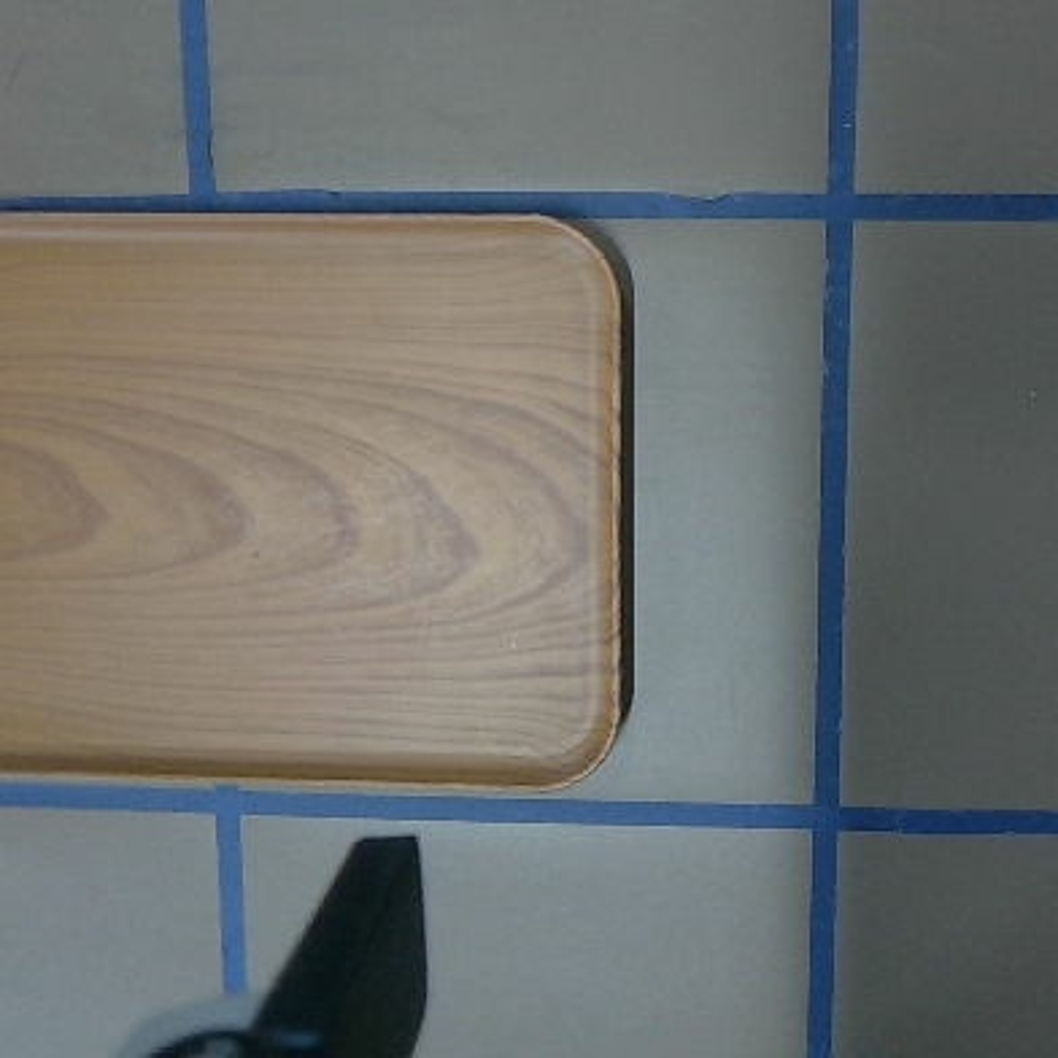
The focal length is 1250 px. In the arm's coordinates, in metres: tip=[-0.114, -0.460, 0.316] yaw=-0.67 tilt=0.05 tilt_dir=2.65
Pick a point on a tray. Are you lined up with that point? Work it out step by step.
Tray: pixel (219, 497)
Where the gripper would land: (776, 466)
Error right in the picture ~ -0.218 m
Error up in the picture ~ -0.011 m
Picture right, in the arm's axes = (cos(yaw), sin(yaw)) = (cos(-0.67), sin(-0.67)) = (0.784, -0.621)
Picture up, in the arm's axes = (-sin(yaw), cos(yaw)) = (0.621, 0.784)
Move = error right * picture right + error up * picture up = -0.218 * (0.784, -0.621) + (-0.011) * (0.621, 0.784) = (-0.178, 0.127) m
New position = tip + move = (-0.114, -0.460) + (-0.178, 0.127) = (-0.292, -0.333) m
Distance to move = sqrt((-0.178)**2 + 0.127**2) = 0.219 m
Lined up (within 0.02 m)? 0.219 >= 0.02, so no
